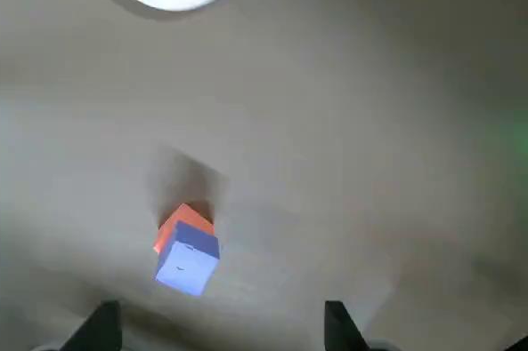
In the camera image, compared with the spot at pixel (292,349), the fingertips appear higher.
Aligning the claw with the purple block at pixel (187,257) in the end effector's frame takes 0.060 m left and 0.063 m down.
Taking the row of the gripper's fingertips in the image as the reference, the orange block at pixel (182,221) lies above it.
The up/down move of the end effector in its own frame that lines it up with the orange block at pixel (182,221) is 0.032 m down.
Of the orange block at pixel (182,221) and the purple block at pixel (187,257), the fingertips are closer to the purple block.
